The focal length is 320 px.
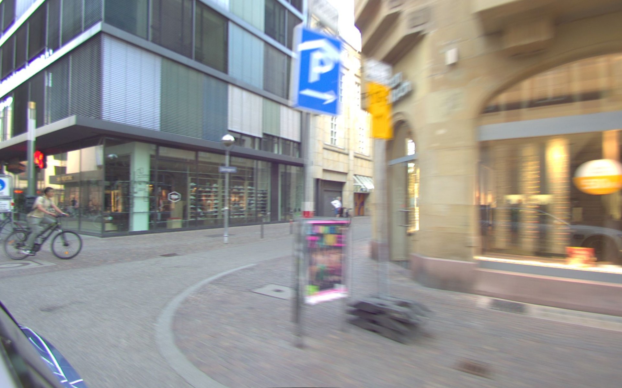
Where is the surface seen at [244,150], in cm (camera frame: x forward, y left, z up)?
(1699, 326, 219)

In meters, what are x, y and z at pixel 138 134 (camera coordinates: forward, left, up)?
(12.40, 6.45, 2.19)

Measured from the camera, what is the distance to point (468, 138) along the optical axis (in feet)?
16.6

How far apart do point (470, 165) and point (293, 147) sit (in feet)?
62.0

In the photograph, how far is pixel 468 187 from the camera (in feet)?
16.6

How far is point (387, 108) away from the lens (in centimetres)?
373

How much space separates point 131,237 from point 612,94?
14.8 meters

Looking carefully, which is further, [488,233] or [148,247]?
[148,247]

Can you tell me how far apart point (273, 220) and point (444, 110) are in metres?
15.5

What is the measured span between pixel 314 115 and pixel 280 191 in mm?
17628

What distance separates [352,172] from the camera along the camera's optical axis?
2877 cm

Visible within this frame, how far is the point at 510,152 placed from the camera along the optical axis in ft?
17.1

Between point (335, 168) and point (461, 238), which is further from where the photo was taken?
point (335, 168)

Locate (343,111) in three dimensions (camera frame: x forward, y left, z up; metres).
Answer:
(3.60, -0.42, 0.88)

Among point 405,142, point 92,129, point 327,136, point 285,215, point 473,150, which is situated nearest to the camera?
point 473,150

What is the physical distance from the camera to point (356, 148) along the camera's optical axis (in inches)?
1193

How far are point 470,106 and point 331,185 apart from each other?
72.5 feet

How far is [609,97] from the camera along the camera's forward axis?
6.37 meters

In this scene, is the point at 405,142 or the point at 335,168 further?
the point at 335,168

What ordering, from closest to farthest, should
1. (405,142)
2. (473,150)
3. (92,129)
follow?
(473,150) < (405,142) < (92,129)

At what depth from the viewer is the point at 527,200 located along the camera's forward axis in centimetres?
507

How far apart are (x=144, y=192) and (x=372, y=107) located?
1274cm

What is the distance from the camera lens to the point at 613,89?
5940 mm
